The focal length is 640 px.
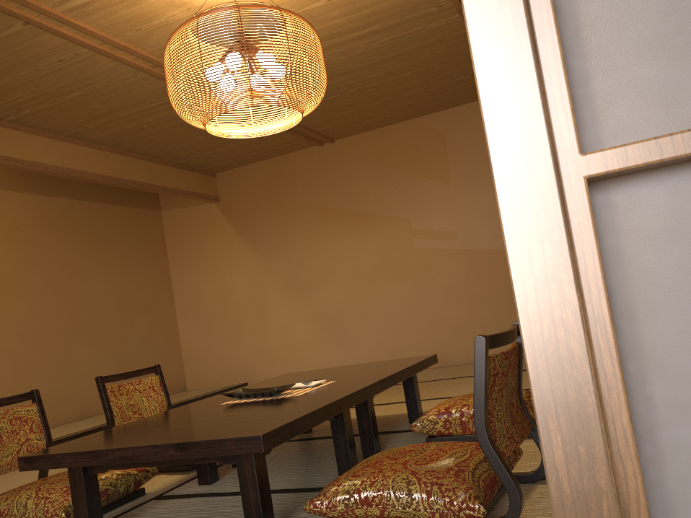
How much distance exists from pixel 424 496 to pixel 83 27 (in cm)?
316

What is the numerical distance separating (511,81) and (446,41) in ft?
15.5

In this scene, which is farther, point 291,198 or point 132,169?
point 291,198

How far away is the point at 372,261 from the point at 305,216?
36.2 inches

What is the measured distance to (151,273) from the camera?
23.9 ft

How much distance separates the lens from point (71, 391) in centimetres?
596

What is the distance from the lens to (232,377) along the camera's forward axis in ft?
23.8

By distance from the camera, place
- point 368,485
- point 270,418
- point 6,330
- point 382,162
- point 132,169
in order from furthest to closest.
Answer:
point 382,162, point 132,169, point 6,330, point 270,418, point 368,485

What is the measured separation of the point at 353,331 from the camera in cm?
668

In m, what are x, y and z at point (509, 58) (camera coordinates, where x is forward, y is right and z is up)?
(0.26, 0.07, 0.08)

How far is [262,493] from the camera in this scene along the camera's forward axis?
1.99 m

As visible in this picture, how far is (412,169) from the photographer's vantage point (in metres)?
6.47

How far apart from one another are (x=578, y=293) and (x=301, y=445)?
3380mm

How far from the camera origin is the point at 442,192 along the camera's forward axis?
6.34 metres

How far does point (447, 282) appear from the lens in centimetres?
630

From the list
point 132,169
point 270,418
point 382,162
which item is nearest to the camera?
point 270,418

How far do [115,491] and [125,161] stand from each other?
3.95 m

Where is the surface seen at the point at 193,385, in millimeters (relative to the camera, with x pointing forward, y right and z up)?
(7451, -1774, -1479)

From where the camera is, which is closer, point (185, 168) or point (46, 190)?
point (46, 190)

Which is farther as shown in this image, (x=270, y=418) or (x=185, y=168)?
(x=185, y=168)

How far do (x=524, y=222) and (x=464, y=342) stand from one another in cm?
613

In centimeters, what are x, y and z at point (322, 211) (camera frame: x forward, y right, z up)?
(684, -24, 50)

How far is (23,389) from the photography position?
550 centimetres
